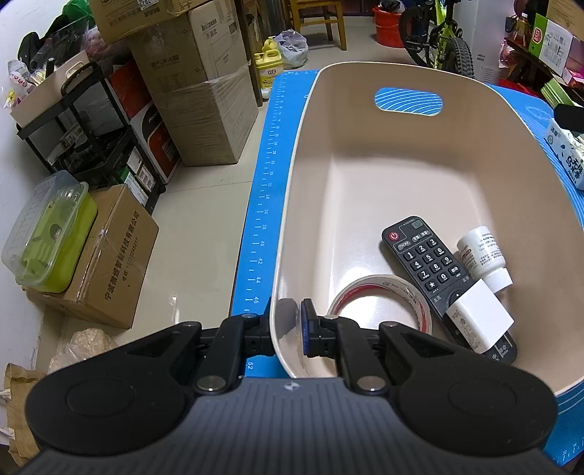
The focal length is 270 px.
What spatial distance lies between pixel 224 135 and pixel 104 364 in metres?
0.961

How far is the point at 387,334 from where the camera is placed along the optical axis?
0.079 metres

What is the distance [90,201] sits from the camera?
62.6 centimetres

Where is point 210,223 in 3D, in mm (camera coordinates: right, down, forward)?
(-274, -51, 881)

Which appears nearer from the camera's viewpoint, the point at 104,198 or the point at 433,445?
the point at 433,445

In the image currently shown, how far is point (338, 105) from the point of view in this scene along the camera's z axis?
266 mm

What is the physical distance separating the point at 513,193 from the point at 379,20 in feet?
6.860

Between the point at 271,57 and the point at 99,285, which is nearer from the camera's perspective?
the point at 99,285

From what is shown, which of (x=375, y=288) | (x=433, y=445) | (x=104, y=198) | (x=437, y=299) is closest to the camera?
(x=433, y=445)

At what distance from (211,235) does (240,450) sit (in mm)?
853

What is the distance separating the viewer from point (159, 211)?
3.113 ft

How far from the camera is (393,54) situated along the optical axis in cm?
152.0

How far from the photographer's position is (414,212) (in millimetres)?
262

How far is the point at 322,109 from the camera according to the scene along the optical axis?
238mm

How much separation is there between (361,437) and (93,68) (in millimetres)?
941

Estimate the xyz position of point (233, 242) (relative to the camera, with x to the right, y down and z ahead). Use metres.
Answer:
(-0.182, 0.011, 0.829)

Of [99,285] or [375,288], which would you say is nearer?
[375,288]

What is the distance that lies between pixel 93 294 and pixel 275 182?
59.7 centimetres

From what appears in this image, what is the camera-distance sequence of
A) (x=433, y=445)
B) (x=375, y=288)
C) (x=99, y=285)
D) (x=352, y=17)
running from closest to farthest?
(x=433, y=445), (x=375, y=288), (x=99, y=285), (x=352, y=17)

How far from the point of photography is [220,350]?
74 millimetres

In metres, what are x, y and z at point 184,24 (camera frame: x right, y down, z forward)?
(-0.302, -0.602, 0.542)

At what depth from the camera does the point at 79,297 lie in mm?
519

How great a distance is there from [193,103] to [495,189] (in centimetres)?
88.4
